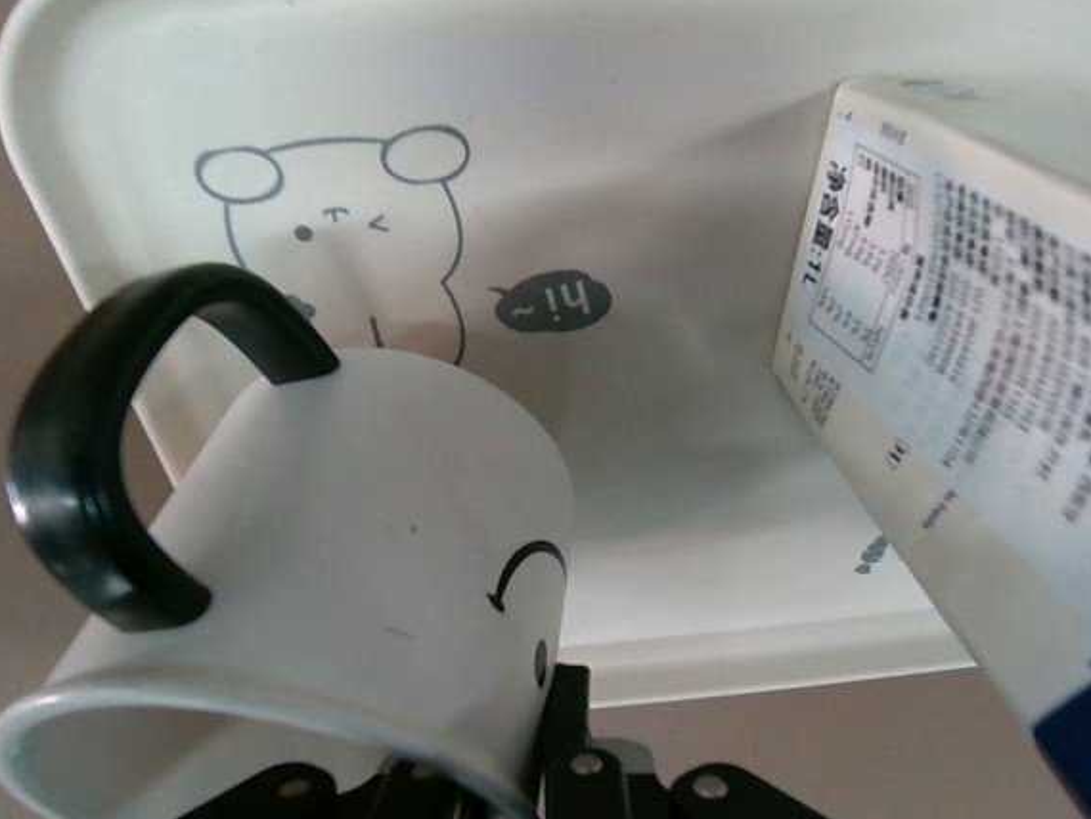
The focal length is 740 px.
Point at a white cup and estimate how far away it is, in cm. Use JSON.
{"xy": [370, 521], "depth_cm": 12.3}
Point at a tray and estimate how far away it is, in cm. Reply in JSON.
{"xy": [582, 142], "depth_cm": 16.2}
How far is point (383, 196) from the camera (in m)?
0.166
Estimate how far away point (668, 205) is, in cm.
17.1
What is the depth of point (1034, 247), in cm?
10.7
